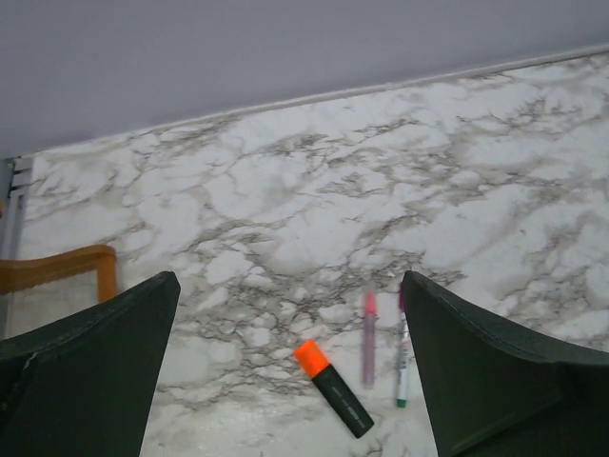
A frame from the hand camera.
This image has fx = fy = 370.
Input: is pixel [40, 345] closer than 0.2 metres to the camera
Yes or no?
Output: yes
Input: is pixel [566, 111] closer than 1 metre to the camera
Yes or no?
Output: yes
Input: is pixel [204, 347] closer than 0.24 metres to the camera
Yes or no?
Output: no
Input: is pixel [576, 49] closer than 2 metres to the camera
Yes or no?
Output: yes
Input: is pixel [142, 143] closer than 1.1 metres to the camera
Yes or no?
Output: yes
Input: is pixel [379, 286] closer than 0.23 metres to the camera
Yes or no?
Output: no
